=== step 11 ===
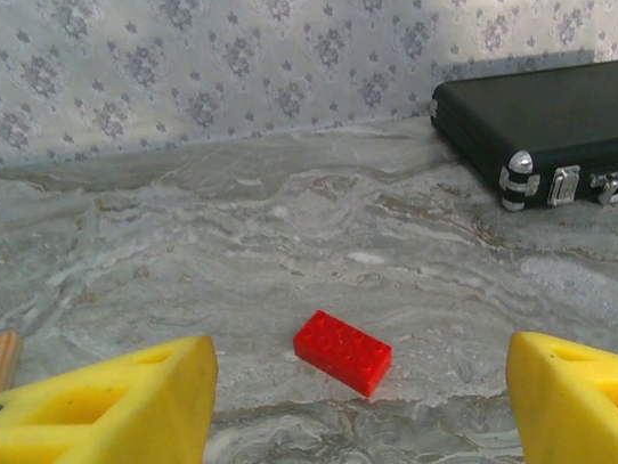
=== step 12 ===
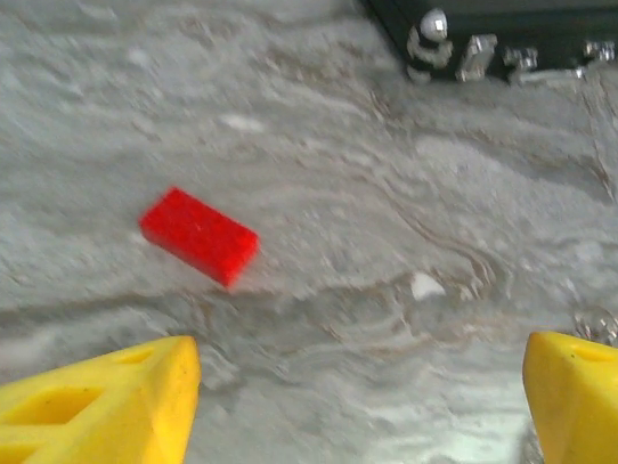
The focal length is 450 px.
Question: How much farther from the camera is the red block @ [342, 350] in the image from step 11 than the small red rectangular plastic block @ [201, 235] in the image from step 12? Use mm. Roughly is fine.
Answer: 46

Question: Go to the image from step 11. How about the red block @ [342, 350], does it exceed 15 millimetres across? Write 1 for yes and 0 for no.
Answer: 1

